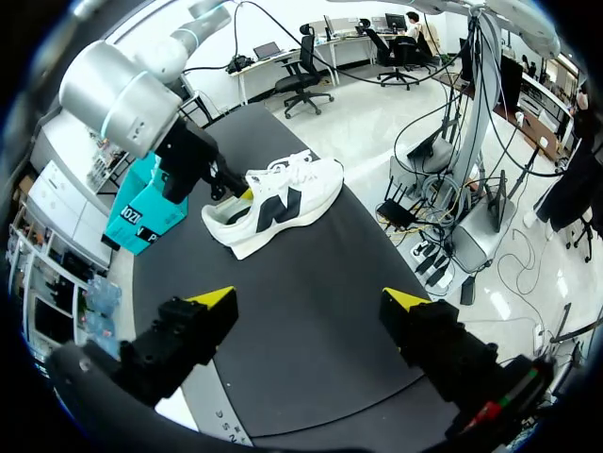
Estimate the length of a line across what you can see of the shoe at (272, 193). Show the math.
Real size ≈ 11.7 cm
Opposite edges: (261, 171), (289, 226)
Size in the image = √((289 - 261)² + (226 - 171)²) = 62 px
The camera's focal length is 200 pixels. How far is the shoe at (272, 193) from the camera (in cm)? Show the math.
Distance = focal length · real size / size in the image = 200 · 11.7 / 62 = 37.7 cm
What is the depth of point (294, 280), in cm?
33.6
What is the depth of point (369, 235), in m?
0.344
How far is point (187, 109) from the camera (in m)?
2.409
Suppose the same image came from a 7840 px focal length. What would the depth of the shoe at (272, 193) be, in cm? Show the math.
Distance = focal length · real size / size in the image = 7840 · 11.7 / 62 = 1479.5 cm
